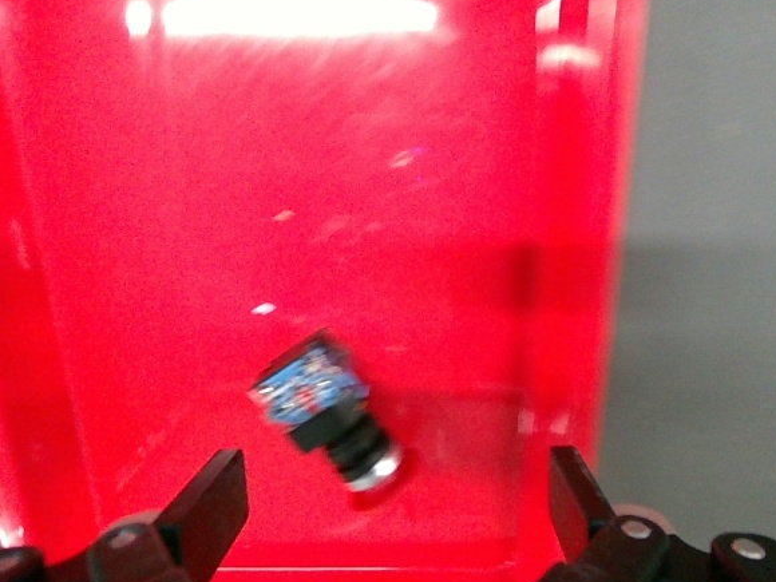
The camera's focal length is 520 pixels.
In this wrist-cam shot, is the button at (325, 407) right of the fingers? no
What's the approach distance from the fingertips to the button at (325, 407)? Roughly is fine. approximately 0.05m
